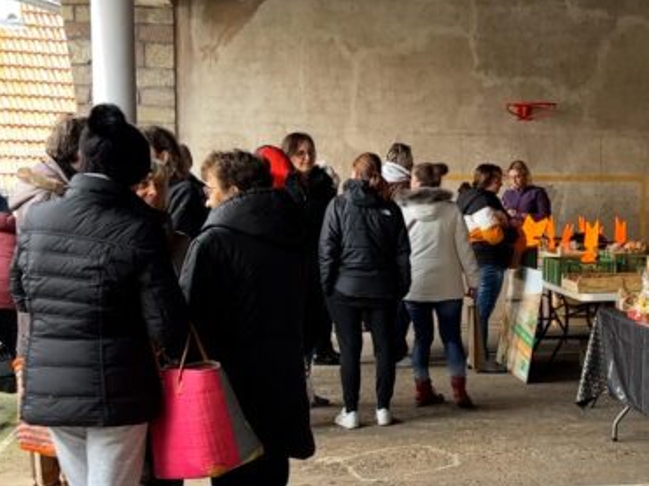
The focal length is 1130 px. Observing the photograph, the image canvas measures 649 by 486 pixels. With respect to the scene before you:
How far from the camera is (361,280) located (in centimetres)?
668

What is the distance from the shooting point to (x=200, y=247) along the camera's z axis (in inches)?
141

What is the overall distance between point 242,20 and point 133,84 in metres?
2.77

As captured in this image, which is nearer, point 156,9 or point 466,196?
point 466,196

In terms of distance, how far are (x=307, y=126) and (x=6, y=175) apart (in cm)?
334

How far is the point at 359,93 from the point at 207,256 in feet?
25.3

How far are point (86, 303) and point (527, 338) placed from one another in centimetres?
539

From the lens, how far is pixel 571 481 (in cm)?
541

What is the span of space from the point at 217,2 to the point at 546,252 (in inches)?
175

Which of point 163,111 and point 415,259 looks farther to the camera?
point 163,111

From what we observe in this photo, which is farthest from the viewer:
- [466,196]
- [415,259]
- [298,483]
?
[466,196]

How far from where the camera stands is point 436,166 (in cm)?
771

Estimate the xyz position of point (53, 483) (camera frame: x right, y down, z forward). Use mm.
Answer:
(-1177, 1075, 5307)

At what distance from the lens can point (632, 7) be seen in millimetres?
11165

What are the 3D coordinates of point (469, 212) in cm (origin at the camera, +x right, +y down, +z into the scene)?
(111, -24, 858)

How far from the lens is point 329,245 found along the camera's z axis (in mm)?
6797

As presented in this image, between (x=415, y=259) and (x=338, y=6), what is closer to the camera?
(x=415, y=259)

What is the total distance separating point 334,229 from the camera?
6775mm

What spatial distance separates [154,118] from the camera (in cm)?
1111

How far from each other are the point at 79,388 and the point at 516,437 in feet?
11.9

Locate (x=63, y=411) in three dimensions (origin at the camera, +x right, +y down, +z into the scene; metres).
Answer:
(-0.71, 0.47, 3.33)

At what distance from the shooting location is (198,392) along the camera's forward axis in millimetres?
3354

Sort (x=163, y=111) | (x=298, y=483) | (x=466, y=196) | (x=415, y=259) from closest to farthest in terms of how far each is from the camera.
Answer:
(x=298, y=483) < (x=415, y=259) < (x=466, y=196) < (x=163, y=111)
